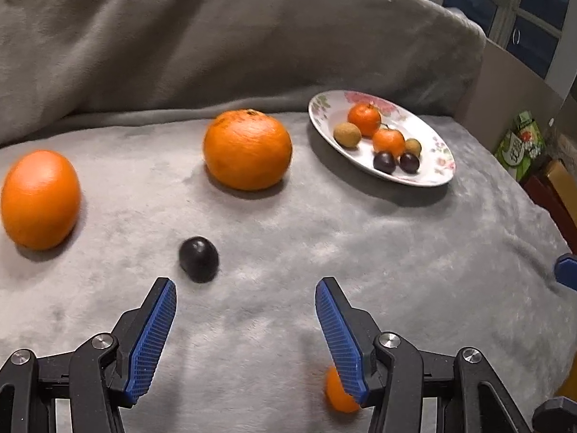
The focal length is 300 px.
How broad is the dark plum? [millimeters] about 25 millimetres
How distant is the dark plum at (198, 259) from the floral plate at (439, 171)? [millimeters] about 259 millimetres
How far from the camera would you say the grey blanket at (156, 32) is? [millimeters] about 240 millimetres
